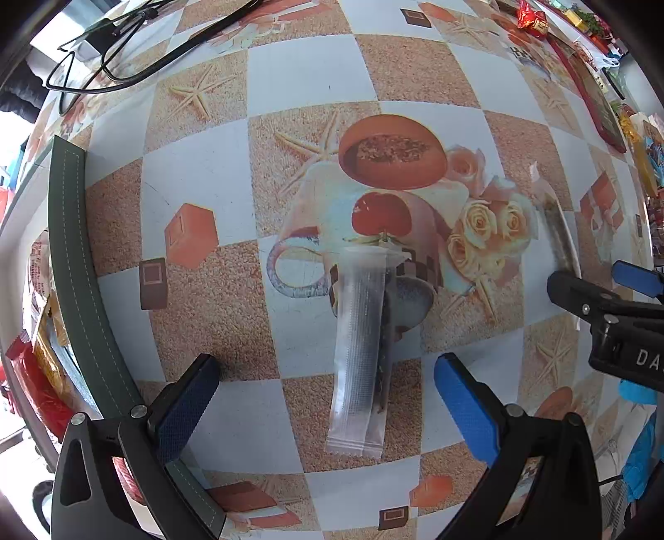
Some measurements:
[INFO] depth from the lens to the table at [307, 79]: 117 mm.
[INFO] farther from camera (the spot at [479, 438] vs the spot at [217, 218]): The spot at [217, 218].
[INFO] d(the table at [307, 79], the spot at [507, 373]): 218 mm.
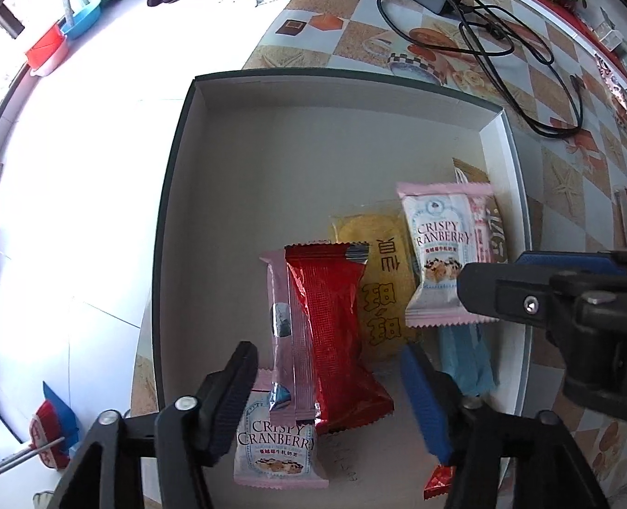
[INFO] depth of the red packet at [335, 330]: 131 mm.
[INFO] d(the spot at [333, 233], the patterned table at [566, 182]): 237 mm.
